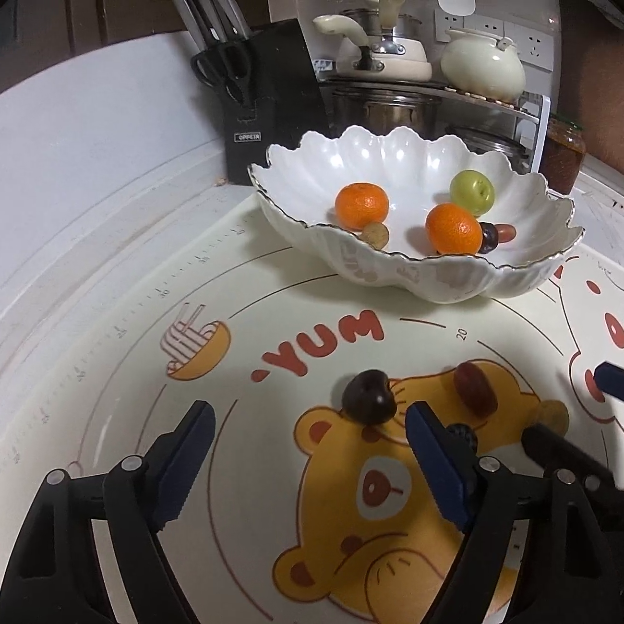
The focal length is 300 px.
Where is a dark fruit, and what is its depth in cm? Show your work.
Position in the image: (366, 397)
Edges: (342, 406), (392, 391)
Apparent size = sqrt((392 - 342)^2 + (406 - 391)^2) = 52 px
Physical size: about 2.5 cm
Distance from the camera = focal length * physical size / apparent size = 300 * 2.5 / 52 = 14.4 cm
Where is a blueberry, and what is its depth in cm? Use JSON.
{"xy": [489, 243], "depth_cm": 20.6}
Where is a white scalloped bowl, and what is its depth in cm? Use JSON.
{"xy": [300, 185], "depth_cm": 26.6}
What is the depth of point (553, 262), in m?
0.115
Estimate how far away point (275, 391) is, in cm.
16.3
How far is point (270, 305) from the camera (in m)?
0.207
